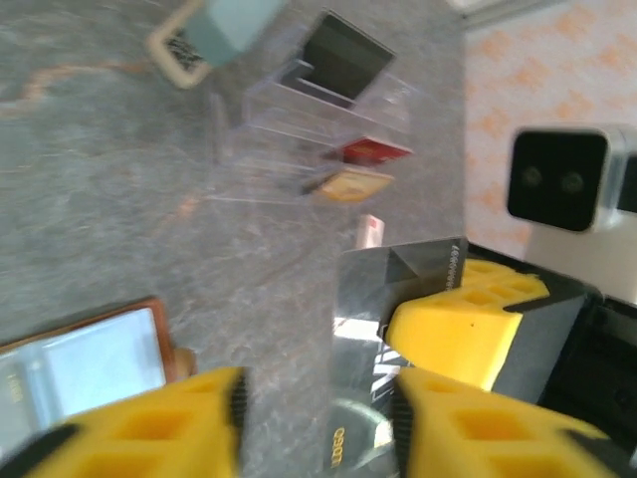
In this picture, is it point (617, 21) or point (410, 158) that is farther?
point (617, 21)

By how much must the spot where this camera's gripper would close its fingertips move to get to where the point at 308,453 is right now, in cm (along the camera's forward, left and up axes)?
(30.8, 0.7, -18.6)

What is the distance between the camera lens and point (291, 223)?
374 millimetres

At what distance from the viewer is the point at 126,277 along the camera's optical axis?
10.21 inches

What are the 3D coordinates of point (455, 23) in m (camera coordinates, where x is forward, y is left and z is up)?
(0.660, -0.241, 0.368)

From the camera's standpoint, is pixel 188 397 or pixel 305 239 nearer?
pixel 188 397

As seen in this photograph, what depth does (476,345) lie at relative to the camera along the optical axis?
121 mm

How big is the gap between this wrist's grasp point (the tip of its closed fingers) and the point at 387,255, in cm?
4.5

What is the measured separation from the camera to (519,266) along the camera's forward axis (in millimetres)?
172

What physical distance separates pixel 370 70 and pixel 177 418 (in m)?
0.283

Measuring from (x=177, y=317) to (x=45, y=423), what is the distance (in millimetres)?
98

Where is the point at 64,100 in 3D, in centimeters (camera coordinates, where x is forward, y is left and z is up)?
(22.9, 14.7, 8.3)

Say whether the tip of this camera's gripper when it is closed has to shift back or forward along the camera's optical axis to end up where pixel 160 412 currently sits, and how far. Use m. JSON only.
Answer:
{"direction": "back", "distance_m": 0.023}

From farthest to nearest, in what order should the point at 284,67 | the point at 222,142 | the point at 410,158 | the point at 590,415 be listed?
1. the point at 410,158
2. the point at 222,142
3. the point at 284,67
4. the point at 590,415

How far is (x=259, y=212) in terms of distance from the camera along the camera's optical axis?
0.345 meters

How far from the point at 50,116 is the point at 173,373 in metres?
0.185

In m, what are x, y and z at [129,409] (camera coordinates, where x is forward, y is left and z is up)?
(0.069, 0.033, -0.030)

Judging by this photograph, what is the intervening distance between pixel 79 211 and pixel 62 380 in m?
0.099

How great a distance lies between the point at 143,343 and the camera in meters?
0.260

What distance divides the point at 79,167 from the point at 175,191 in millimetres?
65

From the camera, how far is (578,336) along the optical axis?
14.4cm

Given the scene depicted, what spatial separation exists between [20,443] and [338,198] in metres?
0.314

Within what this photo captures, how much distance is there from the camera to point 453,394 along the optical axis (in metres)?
0.074

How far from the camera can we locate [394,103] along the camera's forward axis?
36.3 cm

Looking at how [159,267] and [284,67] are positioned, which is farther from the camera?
[159,267]

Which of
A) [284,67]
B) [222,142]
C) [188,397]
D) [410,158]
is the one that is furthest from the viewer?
[410,158]

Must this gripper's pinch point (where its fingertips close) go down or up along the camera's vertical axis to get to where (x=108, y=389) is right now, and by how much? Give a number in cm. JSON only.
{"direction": "down", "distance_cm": 5.9}
